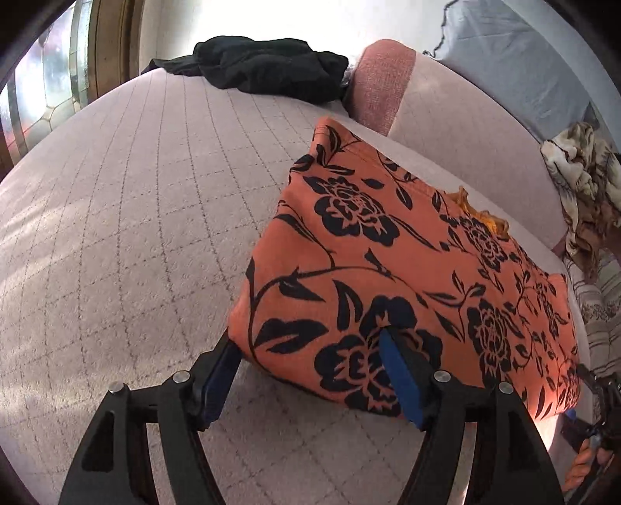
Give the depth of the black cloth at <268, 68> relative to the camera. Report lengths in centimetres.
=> I'd say 27.6 cm.
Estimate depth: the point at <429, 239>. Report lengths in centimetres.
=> Estimated at 17.8 cm.
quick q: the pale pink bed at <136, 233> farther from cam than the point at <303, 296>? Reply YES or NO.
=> YES
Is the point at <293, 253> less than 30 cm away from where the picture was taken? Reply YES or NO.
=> YES
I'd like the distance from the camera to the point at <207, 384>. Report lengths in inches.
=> Depth: 2.7 in.
